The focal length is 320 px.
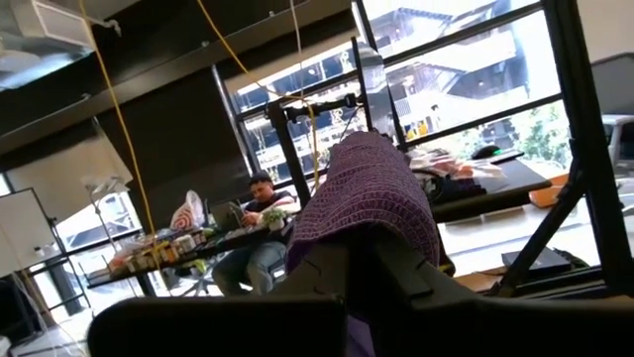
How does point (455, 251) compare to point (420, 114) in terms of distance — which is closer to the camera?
point (455, 251)

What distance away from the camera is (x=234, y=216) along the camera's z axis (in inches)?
90.36

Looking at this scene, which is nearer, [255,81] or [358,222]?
[358,222]

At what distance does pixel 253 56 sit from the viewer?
3352 mm

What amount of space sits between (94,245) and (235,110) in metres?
2.279

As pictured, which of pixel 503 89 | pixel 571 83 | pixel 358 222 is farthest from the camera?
pixel 503 89

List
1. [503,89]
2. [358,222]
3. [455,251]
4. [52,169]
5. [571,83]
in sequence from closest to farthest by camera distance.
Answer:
1. [358,222]
2. [571,83]
3. [455,251]
4. [503,89]
5. [52,169]

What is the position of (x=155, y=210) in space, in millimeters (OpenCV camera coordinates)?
(-1839, 322, 3559)

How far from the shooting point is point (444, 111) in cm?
329.8

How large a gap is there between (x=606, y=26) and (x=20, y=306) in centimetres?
602.1

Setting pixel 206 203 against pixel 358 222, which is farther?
pixel 206 203

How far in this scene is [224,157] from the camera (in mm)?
3472

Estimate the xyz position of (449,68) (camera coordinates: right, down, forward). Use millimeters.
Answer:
(1317, -1148, 3246)

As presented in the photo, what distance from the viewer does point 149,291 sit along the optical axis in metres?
2.638

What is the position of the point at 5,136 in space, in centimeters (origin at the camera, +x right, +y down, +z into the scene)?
(-353.5, -51.1, 357.2)

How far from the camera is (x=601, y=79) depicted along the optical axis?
207.0 centimetres

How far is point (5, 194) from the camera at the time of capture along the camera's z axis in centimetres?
344.4

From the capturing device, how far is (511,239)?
247.0 cm

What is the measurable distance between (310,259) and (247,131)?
3568 millimetres

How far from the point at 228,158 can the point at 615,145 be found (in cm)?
317.7

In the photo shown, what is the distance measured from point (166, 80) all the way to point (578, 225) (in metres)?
3.887

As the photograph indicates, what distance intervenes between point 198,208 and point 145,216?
76.2cm

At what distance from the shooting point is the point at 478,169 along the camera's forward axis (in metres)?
1.053
